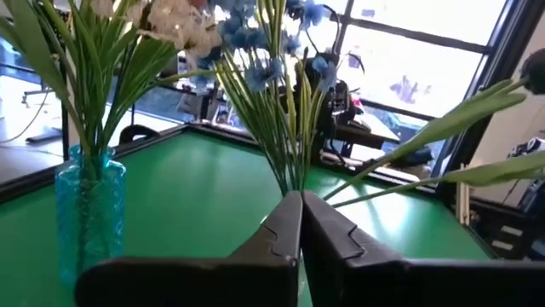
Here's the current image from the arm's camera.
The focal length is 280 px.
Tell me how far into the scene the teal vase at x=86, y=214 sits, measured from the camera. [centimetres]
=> About 25.6cm.
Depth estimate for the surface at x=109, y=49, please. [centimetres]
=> About 21.4cm.
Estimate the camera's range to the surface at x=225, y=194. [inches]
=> About 20.8in.
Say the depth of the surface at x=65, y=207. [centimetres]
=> About 25.3cm.
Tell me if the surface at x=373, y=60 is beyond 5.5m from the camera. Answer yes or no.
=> No.
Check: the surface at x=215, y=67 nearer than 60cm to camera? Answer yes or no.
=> Yes.
